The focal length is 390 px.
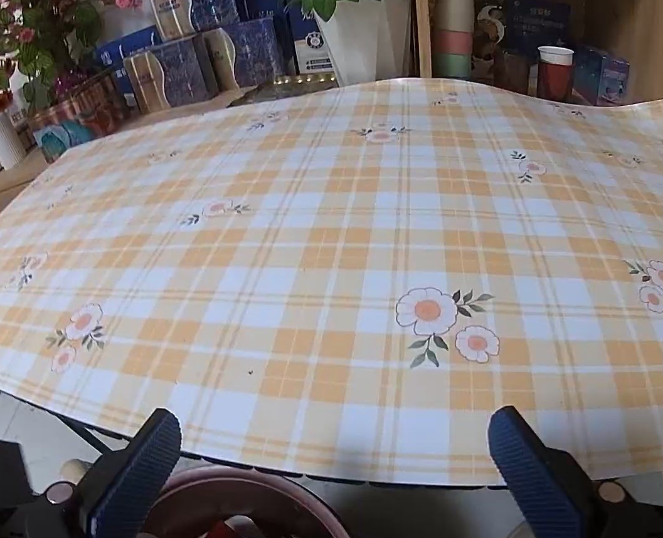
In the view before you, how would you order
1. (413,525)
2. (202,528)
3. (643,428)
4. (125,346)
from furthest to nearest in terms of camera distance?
(413,525)
(202,528)
(125,346)
(643,428)

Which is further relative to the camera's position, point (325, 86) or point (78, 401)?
point (325, 86)

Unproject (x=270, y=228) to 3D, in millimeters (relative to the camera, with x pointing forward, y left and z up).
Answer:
(322, 52, 34)

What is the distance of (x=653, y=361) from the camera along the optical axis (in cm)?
17.8

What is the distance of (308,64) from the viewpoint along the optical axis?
2.699ft

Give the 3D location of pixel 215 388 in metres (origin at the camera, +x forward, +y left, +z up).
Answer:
(0.212, 0.069, -0.069)

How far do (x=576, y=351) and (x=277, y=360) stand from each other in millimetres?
183

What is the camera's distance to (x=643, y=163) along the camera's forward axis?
14.44 inches

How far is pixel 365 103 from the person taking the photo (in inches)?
21.25

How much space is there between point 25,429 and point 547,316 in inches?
45.57

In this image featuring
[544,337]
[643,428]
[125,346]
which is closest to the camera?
[643,428]

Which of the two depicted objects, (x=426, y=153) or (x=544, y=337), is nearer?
(x=544, y=337)

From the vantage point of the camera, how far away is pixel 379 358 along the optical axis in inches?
8.46

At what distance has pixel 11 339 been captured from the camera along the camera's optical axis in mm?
269

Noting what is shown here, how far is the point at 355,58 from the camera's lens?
582 millimetres

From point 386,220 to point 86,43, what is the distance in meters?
1.193

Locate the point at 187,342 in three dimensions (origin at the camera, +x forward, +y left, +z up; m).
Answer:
(0.241, 0.096, -0.048)

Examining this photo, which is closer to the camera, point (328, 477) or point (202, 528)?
point (328, 477)

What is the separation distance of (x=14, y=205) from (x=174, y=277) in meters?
0.545

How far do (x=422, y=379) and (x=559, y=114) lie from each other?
51.0 centimetres

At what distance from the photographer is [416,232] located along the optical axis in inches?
11.61

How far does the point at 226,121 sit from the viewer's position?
1.850 ft

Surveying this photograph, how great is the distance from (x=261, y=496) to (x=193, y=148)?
0.448 m
